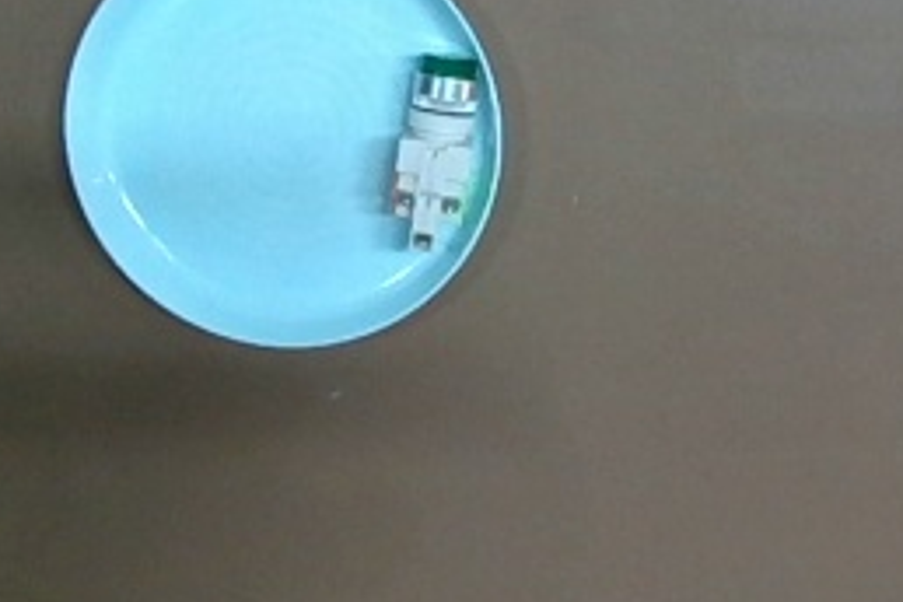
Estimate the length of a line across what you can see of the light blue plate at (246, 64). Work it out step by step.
True size ≈ 18.5 cm
Opposite edges: (64, 131), (498, 131)
Apparent size = 498 - 64 = 434 px
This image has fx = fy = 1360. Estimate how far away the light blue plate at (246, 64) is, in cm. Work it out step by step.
Distance from the camera = focal length · true size / apparent size = 1360 · 18.5 / 434 = 58.0 cm
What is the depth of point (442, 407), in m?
0.618
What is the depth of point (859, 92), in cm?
58.6
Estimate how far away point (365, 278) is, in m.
0.600
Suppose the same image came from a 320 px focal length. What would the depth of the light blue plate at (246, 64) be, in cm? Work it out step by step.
Distance from the camera = focal length · true size / apparent size = 320 · 18.5 / 434 = 13.6 cm
